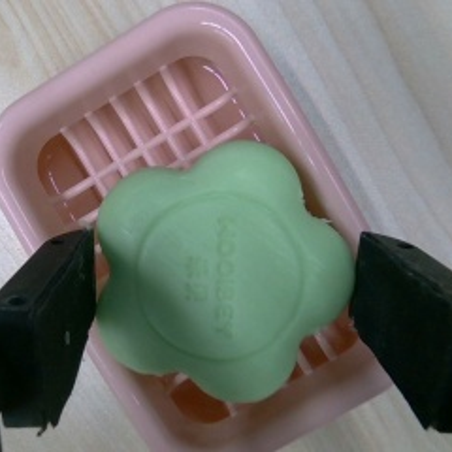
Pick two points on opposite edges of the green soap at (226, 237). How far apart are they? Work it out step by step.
True span: about 6.2 cm
Edges: (226, 144), (226, 400)
Span in pixels = 400 - 144 = 256 px
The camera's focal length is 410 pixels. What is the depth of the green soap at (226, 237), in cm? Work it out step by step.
Distance = focal length * true span / span in pixels = 410 * 6.2 / 256 = 9.9 cm
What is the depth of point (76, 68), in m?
0.11
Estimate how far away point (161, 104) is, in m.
0.13
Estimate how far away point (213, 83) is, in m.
0.13
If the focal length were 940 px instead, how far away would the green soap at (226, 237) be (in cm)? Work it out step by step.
Distance = focal length * true span / span in pixels = 940 * 6.2 / 256 = 22.8 cm
